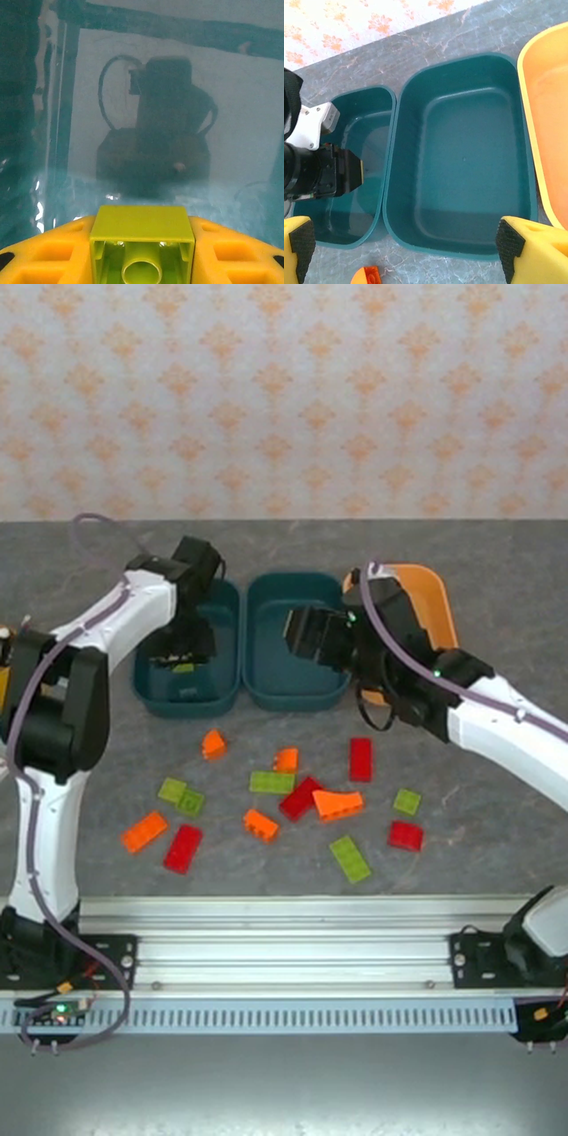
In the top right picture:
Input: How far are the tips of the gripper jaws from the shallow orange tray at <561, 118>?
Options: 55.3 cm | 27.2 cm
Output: 27.2 cm
